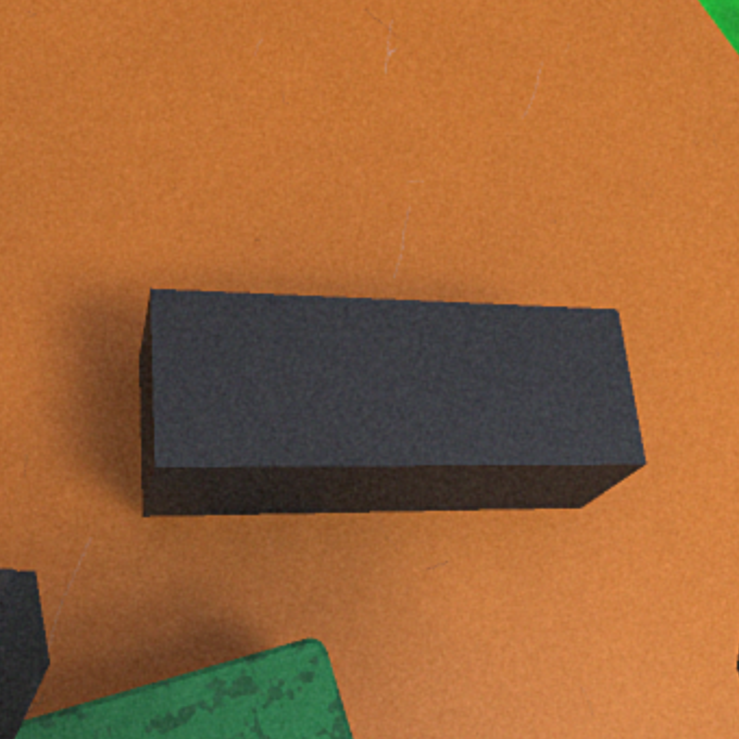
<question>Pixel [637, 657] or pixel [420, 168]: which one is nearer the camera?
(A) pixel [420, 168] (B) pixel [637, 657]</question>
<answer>B</answer>
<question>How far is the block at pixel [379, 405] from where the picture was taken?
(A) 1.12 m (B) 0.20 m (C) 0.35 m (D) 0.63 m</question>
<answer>B</answer>
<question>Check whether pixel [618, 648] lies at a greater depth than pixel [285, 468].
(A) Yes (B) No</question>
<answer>A</answer>
